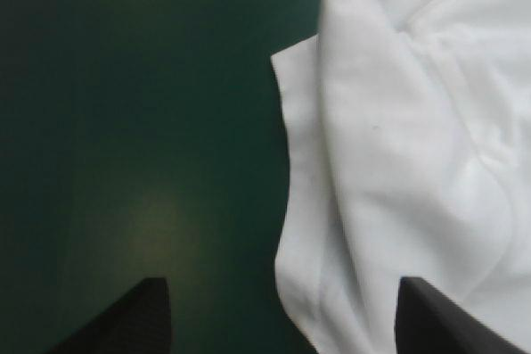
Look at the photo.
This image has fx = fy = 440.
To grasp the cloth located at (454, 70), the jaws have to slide right.
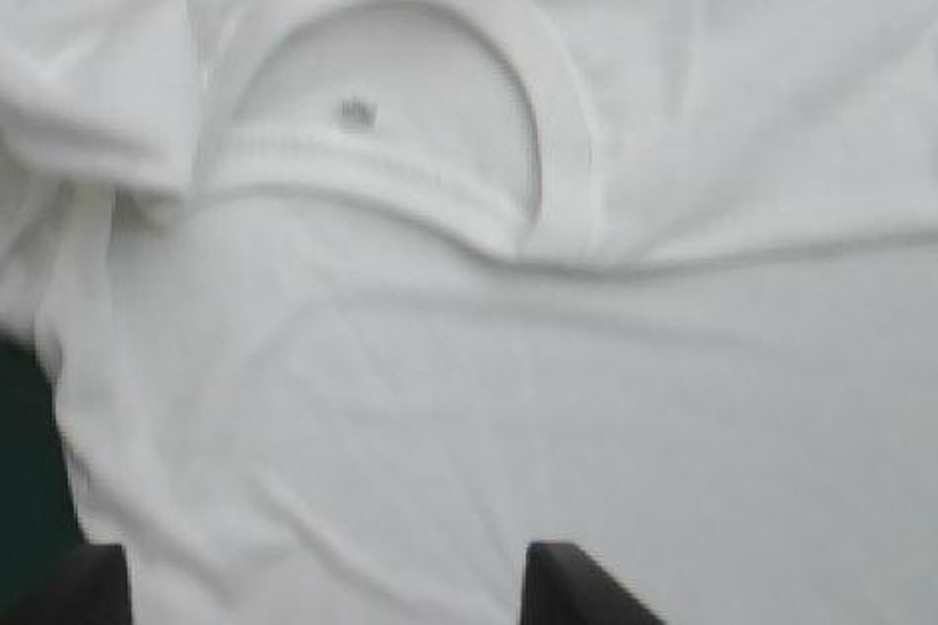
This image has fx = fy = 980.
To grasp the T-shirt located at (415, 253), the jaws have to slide right.
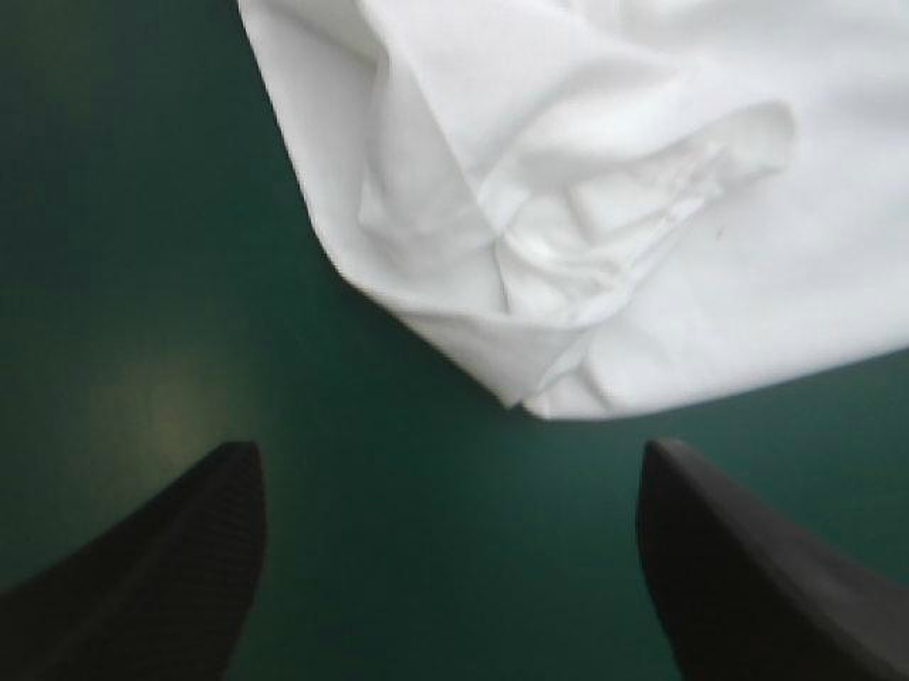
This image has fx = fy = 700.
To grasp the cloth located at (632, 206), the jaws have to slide right.
